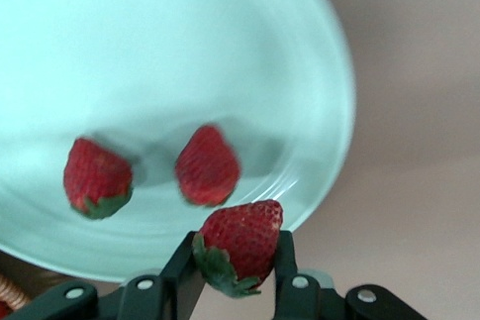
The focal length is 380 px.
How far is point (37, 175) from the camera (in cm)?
19.3
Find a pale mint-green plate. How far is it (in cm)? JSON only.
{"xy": [122, 9], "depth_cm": 15.9}
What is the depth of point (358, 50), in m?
0.179
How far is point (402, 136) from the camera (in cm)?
20.5
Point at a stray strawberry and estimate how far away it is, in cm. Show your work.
Pixel: (234, 247)
Endpoints: (224, 293), (243, 204)
Apparent span = sqrt((243 - 224)^2 + (293 - 204)^2) = 91 px
Actual span: about 3.1 cm
Distance from the camera = focal length * actual span / apparent span = 380 * 3.1 / 91 = 12.9 cm
